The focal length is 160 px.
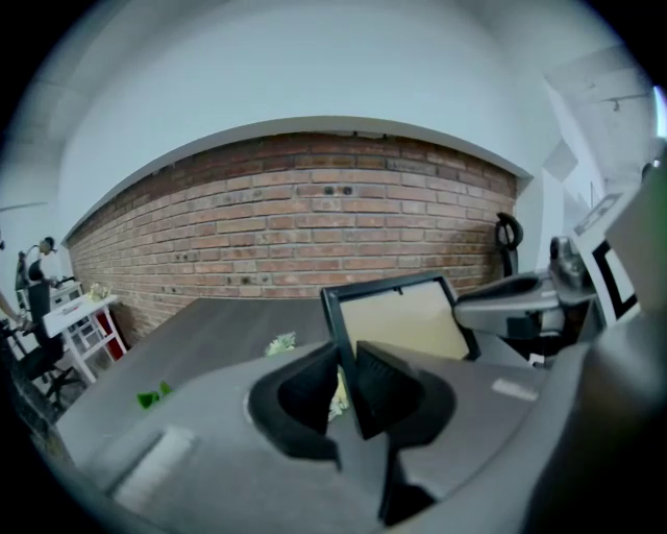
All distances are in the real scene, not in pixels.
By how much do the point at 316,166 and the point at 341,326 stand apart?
23.73 inches

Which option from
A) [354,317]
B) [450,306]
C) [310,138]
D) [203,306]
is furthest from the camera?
[203,306]

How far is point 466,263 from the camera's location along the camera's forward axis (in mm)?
674

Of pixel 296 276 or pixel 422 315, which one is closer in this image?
pixel 422 315

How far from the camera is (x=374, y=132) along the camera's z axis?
0.492 meters

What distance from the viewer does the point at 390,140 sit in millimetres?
519

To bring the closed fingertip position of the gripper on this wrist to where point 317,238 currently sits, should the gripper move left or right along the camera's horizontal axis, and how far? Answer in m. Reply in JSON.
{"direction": "left", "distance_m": 0.096}

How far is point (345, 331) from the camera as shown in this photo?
0.110 metres

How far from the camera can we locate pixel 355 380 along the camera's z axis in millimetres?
101

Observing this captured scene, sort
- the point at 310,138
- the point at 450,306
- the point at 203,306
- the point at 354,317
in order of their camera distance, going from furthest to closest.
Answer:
the point at 203,306 → the point at 310,138 → the point at 450,306 → the point at 354,317

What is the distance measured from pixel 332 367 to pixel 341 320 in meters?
0.034

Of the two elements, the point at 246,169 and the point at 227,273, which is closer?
the point at 246,169

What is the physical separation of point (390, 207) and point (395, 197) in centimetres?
4.5

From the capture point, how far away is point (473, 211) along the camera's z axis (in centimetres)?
61.0

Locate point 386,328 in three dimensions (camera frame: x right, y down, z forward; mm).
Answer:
(38, 53, 123)

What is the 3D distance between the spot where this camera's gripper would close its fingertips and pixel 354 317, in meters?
0.016

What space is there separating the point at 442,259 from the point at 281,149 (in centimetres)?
83.1

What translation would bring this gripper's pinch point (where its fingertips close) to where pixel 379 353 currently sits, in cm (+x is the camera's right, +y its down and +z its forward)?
(1.5, -0.1, -2.7)

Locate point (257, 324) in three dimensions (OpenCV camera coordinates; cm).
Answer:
(-27.4, 20.4, 47.4)

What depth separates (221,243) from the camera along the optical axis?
585mm

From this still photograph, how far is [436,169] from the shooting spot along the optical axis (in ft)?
1.826

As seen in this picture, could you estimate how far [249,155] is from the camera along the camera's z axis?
0.505 metres

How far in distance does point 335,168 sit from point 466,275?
81.3 centimetres

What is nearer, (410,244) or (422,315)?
(422,315)

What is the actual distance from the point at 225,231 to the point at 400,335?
727mm

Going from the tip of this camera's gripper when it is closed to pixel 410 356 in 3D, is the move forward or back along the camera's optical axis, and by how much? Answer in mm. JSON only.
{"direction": "back", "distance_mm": 40}

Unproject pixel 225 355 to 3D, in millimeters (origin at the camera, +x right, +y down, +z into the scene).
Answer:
(-305, 244, 332)
